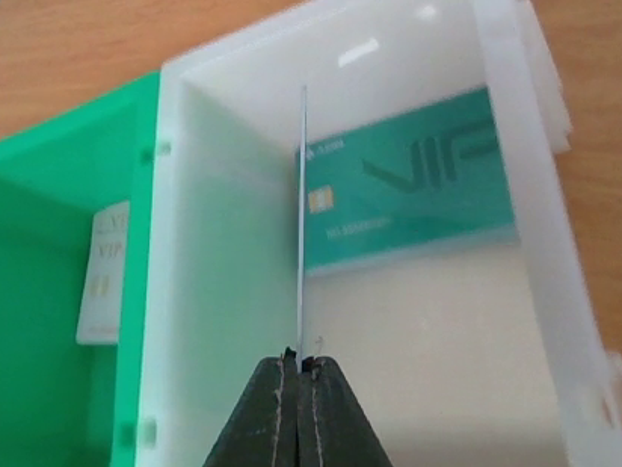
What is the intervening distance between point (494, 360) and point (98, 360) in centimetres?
18.8

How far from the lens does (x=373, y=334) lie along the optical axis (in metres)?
0.222

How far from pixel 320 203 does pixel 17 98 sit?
29.4 centimetres

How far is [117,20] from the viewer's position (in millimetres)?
377

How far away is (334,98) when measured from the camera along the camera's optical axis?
21.8 cm

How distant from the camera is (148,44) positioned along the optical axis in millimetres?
352

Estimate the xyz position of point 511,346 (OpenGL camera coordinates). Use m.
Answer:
(0.064, -0.036, -0.196)

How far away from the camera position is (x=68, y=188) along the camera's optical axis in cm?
27.9

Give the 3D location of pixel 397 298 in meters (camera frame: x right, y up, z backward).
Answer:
(0.032, -0.023, -0.221)

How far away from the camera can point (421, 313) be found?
8.46 inches

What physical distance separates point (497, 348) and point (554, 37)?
118 millimetres

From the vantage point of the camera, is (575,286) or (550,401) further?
(550,401)

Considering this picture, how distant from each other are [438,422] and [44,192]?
0.206m

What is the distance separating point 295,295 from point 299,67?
8.8 centimetres

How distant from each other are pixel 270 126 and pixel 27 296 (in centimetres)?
13.9

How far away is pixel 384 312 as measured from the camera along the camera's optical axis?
8.75 inches

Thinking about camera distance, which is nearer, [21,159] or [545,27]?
[545,27]

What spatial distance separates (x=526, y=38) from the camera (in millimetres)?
146

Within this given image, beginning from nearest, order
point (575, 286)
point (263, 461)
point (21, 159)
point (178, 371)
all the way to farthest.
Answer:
point (263, 461)
point (575, 286)
point (178, 371)
point (21, 159)

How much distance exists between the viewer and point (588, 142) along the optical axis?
20.5 centimetres

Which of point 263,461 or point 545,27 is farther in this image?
point 545,27

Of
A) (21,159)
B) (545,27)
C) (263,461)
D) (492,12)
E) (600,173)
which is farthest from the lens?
(21,159)

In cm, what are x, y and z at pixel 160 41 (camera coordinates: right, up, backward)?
(-9.1, 11.5, -34.6)
